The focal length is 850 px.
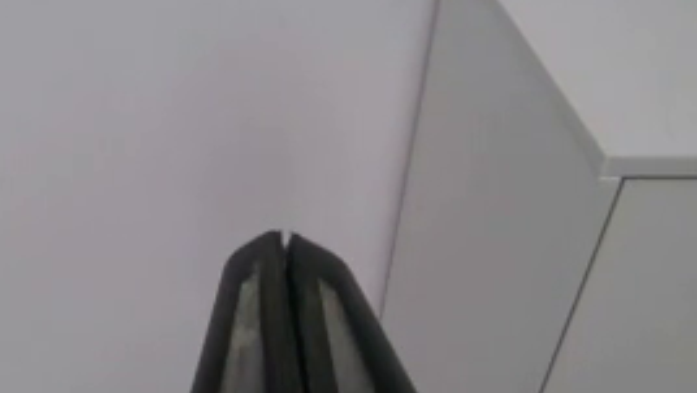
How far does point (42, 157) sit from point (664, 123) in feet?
1.578

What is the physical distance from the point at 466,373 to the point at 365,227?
0.232 meters

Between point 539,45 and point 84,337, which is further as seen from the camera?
point 84,337

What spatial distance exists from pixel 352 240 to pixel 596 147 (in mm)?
402

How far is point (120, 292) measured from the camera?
30.89 inches

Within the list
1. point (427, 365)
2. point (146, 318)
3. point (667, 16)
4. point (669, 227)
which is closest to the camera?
point (669, 227)

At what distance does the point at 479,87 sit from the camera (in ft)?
1.853

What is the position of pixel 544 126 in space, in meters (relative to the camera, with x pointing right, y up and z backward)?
(0.097, 0.034, -0.460)

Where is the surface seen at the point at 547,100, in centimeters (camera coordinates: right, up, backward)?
(9.7, 4.6, -45.6)

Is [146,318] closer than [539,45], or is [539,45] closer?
[539,45]

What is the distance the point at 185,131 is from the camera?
0.698 meters

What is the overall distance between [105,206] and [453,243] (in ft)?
1.002

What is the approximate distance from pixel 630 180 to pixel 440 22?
29.4cm

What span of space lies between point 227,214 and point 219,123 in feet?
0.297

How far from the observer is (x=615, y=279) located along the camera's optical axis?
0.418 meters

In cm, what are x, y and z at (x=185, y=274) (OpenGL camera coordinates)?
(-15.2, -7.3, -78.2)

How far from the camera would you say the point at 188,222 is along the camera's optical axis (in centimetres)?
74.7

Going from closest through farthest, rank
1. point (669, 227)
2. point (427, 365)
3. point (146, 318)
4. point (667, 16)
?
point (669, 227), point (667, 16), point (427, 365), point (146, 318)

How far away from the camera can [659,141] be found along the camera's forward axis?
1.302ft

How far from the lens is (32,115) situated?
26.24 inches

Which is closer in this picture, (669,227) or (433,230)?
(669,227)

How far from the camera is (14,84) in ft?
2.127

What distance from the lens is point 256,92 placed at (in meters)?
0.688
